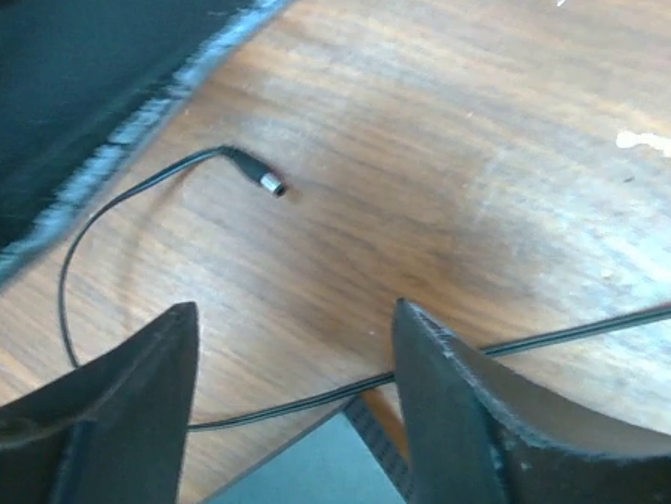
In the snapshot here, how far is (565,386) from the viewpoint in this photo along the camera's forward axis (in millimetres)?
204

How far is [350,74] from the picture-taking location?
0.225m

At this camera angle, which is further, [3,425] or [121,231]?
[121,231]

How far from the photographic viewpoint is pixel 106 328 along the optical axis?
0.252 meters

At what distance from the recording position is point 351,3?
22.5 cm

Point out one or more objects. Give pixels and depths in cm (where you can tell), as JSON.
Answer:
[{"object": "thin black cord", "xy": [63, 280]}, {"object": "wooden table", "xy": [483, 102], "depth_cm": 21.2}]

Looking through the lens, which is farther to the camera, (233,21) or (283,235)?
(283,235)

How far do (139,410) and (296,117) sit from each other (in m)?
0.158

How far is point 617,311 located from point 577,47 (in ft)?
0.297

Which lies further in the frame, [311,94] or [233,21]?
[311,94]

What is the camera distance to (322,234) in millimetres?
227

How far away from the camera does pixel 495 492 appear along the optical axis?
76 millimetres

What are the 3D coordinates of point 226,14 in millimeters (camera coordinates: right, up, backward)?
(-16, 35, -86)

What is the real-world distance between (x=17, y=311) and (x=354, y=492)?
17.8cm

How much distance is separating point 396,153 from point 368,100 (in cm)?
2.3

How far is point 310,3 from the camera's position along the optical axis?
22.9 cm

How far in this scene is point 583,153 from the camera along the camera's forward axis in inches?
7.99

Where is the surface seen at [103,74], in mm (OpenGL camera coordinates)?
(-31, 23, -75)
